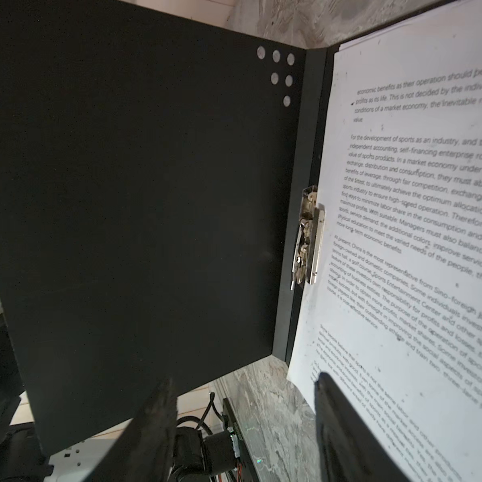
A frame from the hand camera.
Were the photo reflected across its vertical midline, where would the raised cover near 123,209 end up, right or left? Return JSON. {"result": "right"}
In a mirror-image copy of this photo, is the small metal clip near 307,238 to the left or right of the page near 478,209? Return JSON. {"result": "right"}
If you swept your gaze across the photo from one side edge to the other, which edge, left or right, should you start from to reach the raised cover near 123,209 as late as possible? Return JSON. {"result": "right"}
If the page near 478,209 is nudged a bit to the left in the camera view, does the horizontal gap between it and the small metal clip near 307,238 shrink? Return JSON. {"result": "yes"}
